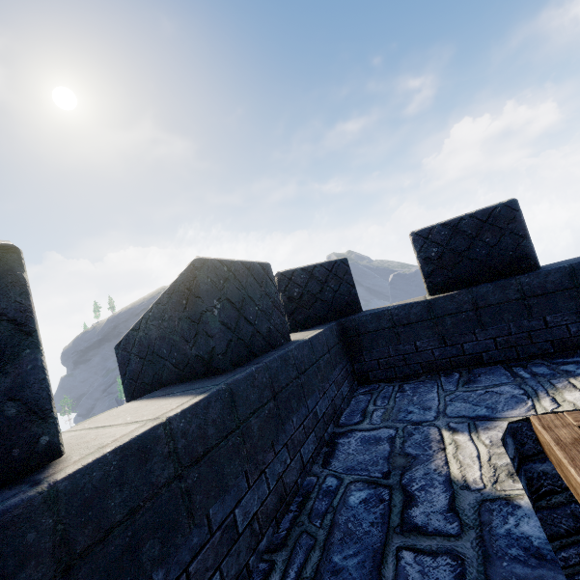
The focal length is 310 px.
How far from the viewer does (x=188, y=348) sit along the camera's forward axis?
8.48 ft

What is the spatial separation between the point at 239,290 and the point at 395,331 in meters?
2.53

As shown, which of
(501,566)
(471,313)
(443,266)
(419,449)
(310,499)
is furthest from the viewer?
(443,266)

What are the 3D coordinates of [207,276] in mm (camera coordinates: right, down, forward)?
(-685, -110, 2568)

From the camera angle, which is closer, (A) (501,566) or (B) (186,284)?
(A) (501,566)

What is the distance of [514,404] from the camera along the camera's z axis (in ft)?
9.33

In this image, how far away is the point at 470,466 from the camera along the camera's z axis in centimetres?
216

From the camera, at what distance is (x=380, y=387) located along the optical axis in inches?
171

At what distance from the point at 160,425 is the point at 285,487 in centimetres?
126

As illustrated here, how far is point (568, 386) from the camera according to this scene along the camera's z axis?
9.55 feet

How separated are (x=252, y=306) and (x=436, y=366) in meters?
2.78

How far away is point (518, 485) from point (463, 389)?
1735 mm

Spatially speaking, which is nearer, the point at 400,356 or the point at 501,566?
the point at 501,566

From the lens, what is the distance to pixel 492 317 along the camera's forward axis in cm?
395

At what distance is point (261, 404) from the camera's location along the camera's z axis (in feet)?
7.41

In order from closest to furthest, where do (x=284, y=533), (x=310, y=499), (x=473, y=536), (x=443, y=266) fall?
(x=473, y=536), (x=284, y=533), (x=310, y=499), (x=443, y=266)

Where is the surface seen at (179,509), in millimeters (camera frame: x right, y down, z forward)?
(-517, 1021, 1438)

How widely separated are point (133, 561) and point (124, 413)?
898 millimetres

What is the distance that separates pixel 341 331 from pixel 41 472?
3.86m

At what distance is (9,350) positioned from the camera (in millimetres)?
1253

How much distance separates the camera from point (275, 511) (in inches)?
82.0

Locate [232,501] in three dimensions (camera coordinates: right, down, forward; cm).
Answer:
(-33, 120, 176)

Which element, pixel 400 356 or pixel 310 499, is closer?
pixel 310 499
